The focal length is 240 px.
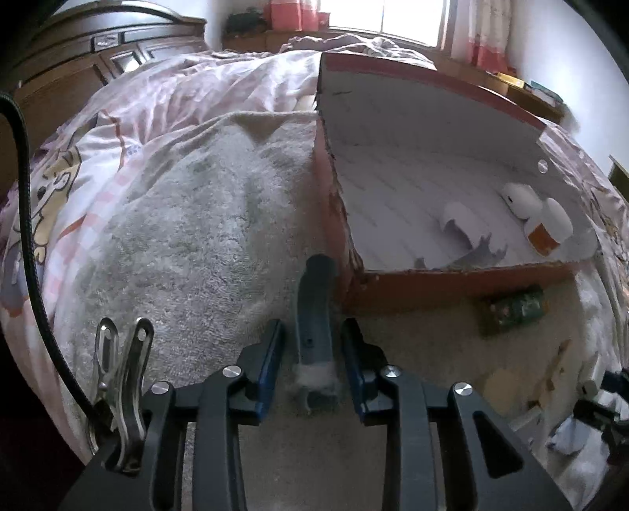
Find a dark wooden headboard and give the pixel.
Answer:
[78,51]

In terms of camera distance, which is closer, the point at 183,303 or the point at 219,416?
the point at 219,416

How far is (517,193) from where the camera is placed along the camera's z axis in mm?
167

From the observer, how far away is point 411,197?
173 millimetres

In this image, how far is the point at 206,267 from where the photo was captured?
0.13 metres

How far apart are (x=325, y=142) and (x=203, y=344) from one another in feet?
0.41

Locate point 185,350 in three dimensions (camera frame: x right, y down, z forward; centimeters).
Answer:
(-6.5, 4.3, 10.3)

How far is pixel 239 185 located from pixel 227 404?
153 millimetres

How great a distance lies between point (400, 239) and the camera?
0.15m

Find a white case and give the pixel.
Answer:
(521, 198)

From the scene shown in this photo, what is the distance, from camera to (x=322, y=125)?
132 mm

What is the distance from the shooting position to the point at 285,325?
0.398 ft

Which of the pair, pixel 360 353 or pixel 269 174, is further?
pixel 269 174

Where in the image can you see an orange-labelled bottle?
[546, 230]

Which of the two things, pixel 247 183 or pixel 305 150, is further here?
pixel 305 150

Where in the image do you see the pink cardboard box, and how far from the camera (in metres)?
(452, 275), 0.089 metres

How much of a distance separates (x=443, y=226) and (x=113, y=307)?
222 mm

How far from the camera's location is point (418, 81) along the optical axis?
0.15 meters

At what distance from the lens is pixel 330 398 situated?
92 mm

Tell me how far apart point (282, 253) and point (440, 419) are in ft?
0.39

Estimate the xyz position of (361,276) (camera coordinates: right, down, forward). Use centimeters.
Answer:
(1.7, 0.4, 8.8)

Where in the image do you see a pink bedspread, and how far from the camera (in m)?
[177,90], 0.342 m
